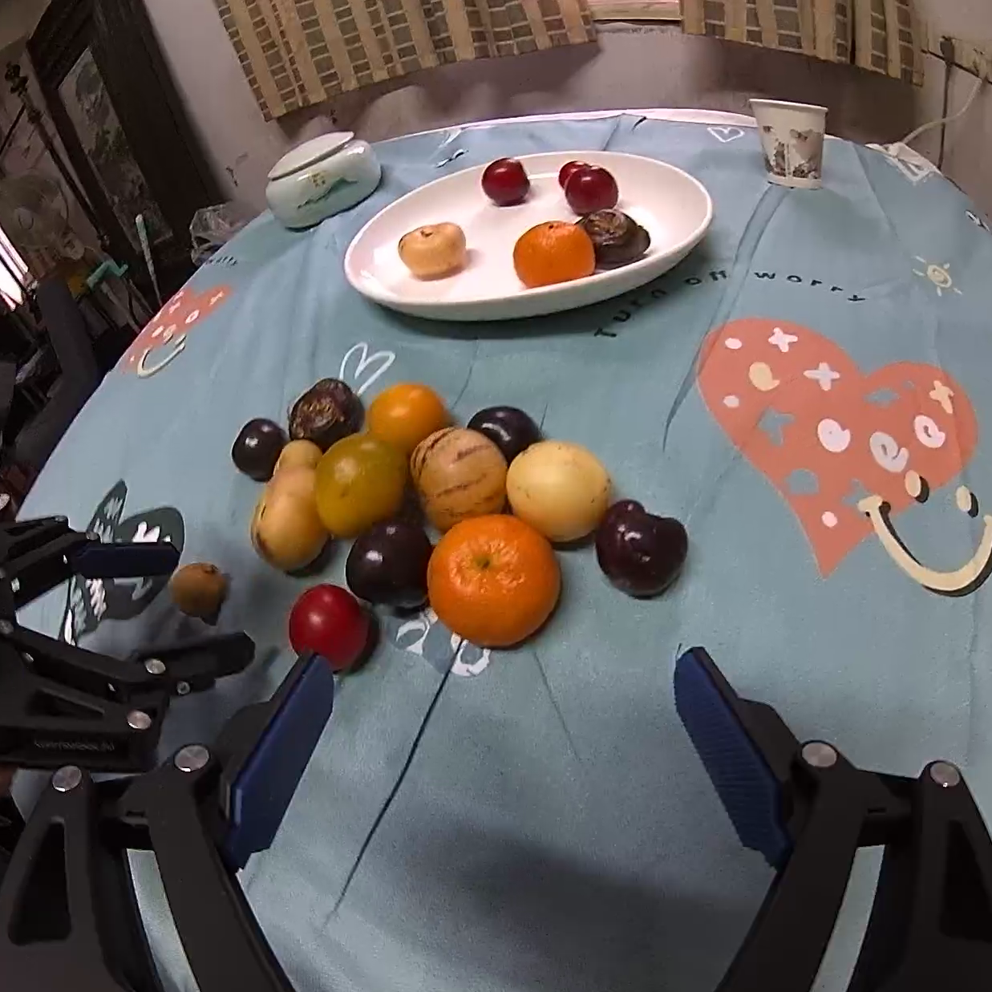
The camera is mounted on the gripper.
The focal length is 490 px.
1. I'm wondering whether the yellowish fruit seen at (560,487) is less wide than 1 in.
No
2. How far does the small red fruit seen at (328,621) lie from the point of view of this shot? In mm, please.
Roughly 167 mm
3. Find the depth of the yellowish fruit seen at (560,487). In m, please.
Roughly 0.164 m
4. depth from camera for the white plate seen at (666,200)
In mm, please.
Roughly 287 mm
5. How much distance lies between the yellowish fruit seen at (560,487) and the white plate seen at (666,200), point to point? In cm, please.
Roughly 27.1 cm
